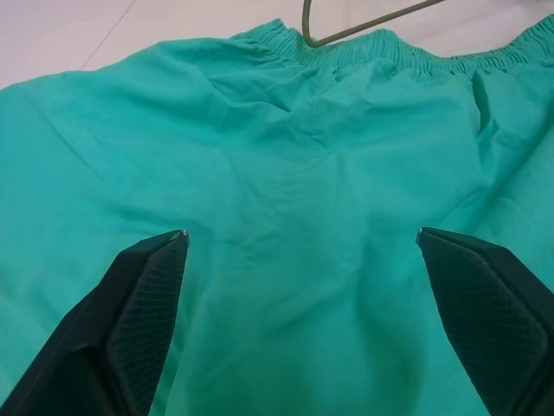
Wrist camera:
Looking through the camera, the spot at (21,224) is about 19 cm away.
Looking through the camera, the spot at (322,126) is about 19 cm away.
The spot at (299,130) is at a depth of 20 cm.
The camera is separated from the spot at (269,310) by 14 cm.
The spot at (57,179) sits 20 cm from the camera.
